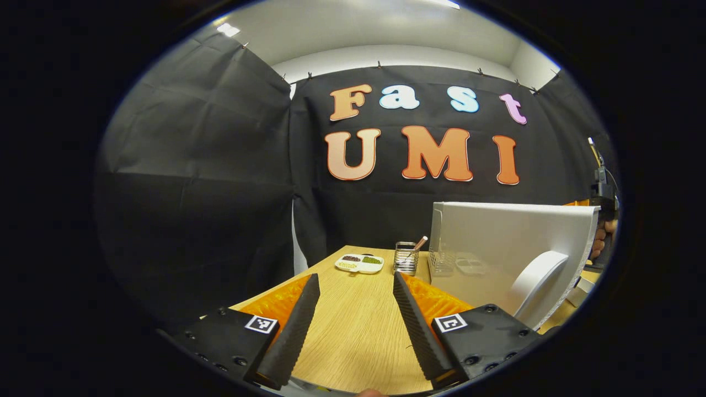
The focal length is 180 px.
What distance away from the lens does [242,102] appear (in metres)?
0.609

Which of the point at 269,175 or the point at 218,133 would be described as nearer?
the point at 218,133

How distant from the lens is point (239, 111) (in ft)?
1.960

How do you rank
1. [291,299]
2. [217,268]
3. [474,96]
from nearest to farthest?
[291,299] → [217,268] → [474,96]

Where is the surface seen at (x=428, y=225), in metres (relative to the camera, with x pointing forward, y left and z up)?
(0.825, -0.386, -0.137)

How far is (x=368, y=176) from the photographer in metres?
0.893

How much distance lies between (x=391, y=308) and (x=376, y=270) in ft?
0.683

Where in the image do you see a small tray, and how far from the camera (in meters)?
(360, 263), 0.569 meters

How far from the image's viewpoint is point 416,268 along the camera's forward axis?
1.780ft

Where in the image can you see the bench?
[353, 336]

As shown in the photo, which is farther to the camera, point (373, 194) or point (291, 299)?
point (373, 194)

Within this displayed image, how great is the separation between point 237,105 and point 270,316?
0.915 metres

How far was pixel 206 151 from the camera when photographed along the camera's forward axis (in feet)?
1.541

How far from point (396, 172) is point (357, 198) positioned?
0.256m

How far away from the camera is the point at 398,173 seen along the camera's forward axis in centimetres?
85.0

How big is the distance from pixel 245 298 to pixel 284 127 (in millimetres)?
1085

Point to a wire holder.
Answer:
(406, 257)

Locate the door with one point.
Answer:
(508, 248)

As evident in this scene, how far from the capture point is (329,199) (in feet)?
3.176

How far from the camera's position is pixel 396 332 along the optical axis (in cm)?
21.6

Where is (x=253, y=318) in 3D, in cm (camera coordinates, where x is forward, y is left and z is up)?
(6.2, 5.1, -6.9)
